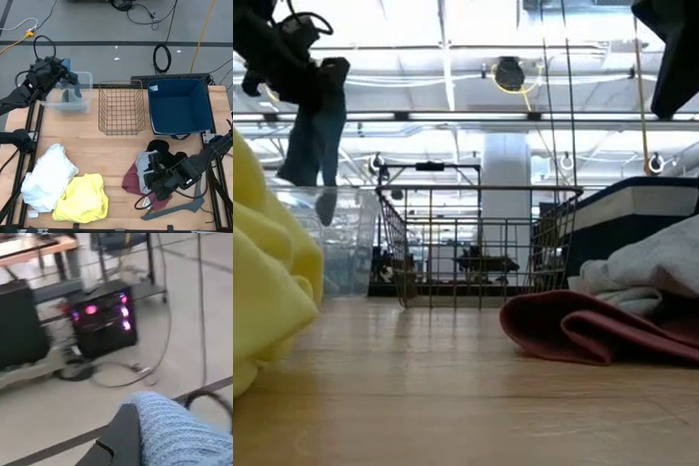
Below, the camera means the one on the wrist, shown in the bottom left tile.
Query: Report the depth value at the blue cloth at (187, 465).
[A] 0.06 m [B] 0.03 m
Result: A
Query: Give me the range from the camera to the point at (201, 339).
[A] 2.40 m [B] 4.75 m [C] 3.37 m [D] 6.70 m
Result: A
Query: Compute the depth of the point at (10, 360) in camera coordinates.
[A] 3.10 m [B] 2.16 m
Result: B
